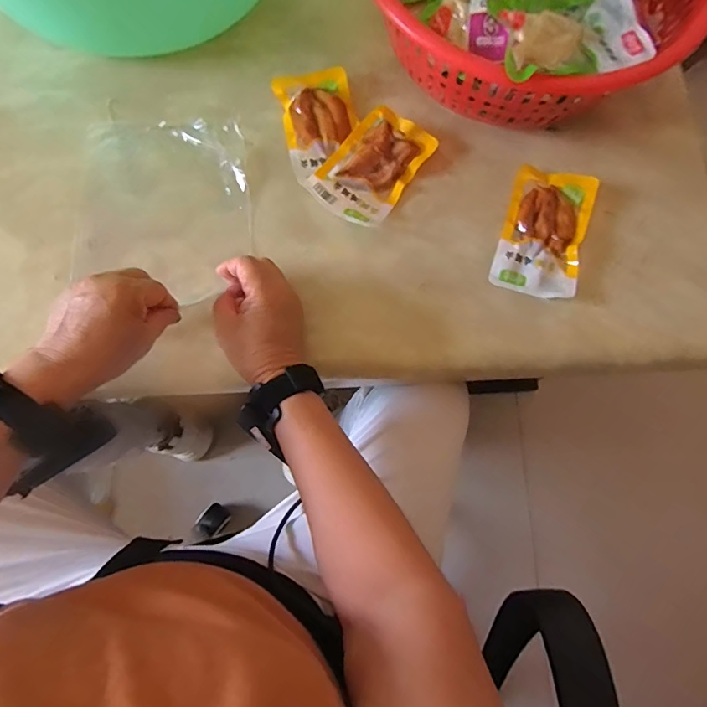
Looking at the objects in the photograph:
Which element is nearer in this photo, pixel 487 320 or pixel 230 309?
pixel 230 309

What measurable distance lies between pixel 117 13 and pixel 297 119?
342 mm

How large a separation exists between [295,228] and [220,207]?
0.272 ft

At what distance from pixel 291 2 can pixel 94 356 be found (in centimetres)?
49.2

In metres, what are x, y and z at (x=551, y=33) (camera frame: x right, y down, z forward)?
(0.169, -0.273, 0.398)

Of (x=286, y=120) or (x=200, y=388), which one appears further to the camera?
(x=286, y=120)

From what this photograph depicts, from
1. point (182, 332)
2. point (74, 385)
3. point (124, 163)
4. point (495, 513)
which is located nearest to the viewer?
point (74, 385)

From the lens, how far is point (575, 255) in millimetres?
470

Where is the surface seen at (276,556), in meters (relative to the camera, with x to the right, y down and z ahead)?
(-0.073, 0.193, 0.444)

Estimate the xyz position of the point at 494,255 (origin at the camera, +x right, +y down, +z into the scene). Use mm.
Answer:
(145, -101, 479)

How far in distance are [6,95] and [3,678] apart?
0.588 metres

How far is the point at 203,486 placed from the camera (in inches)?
35.23

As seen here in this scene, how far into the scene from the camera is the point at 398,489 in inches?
17.91

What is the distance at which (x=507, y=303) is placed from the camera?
18.24 inches

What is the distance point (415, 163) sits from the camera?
0.496 metres

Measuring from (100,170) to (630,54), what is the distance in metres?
0.524

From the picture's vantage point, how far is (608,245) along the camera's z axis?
48.7 centimetres

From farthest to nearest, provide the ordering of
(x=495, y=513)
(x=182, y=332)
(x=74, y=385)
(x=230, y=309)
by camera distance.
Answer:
(x=495, y=513) → (x=182, y=332) → (x=230, y=309) → (x=74, y=385)

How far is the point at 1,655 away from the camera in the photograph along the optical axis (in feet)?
0.682

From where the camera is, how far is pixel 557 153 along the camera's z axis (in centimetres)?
51.8

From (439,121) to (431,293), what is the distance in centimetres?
20.9

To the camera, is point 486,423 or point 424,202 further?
point 486,423

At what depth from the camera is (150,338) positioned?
385mm
